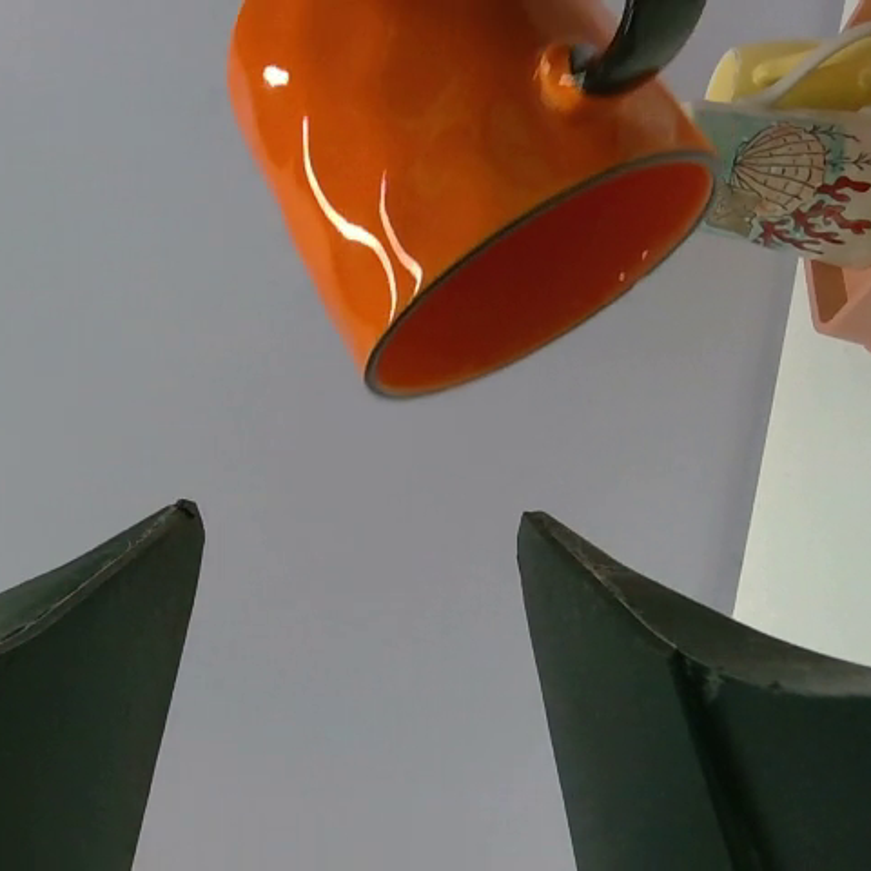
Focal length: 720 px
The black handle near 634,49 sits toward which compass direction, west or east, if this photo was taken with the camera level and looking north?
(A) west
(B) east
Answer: (B) east
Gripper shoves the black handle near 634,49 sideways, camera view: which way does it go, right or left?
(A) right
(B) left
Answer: (A) right
